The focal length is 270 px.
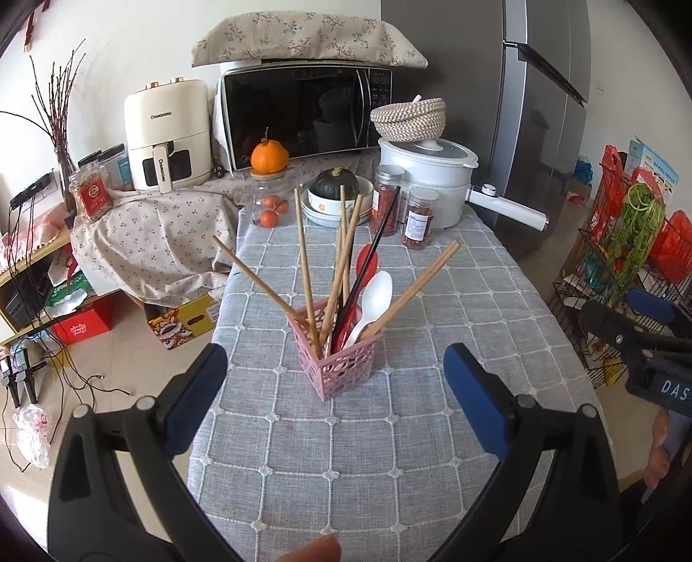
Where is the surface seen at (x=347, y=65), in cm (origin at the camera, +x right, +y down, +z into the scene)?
(3.2, -51.9, 51.9)

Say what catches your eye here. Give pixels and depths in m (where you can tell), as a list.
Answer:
- microwave [302,116]: 0.570 m
- pink perforated utensil holder [335,367]: 0.264 m
- green squash [335,184]
- grey checked tablecloth [389,432]: 0.266 m
- black chopstick [369,257]: 0.259 m
- white plastic spoon [371,303]: 0.272 m

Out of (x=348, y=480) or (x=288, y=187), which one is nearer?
(x=348, y=480)

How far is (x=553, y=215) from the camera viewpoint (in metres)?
0.958

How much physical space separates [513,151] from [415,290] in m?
0.589

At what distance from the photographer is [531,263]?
0.969 meters

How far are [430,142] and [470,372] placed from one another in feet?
1.864

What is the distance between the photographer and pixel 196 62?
1.097 ft

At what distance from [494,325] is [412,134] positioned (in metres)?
0.402

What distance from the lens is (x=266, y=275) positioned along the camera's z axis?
472mm

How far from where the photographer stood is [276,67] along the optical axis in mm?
458

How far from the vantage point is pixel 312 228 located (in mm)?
592

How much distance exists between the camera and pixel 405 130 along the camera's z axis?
0.484m

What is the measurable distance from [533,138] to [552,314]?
0.507 metres

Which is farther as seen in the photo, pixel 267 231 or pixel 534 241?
pixel 534 241

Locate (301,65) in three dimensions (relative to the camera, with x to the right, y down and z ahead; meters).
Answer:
(-0.076, -0.479, 0.478)

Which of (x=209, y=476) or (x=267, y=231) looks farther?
(x=267, y=231)

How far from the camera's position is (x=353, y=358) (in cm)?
26.6
